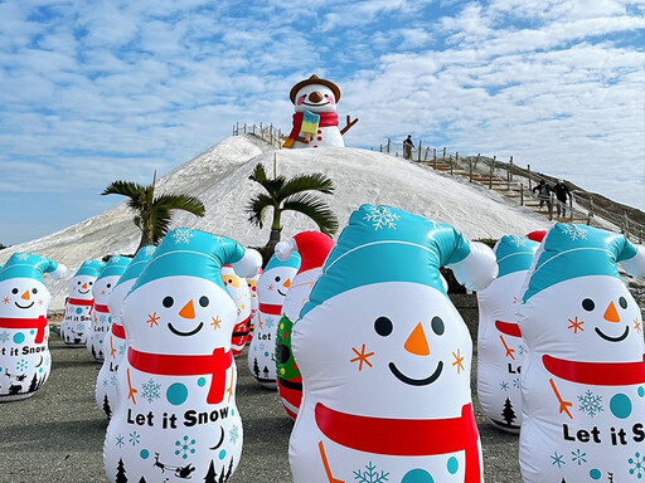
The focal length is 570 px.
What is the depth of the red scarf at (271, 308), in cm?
766.2
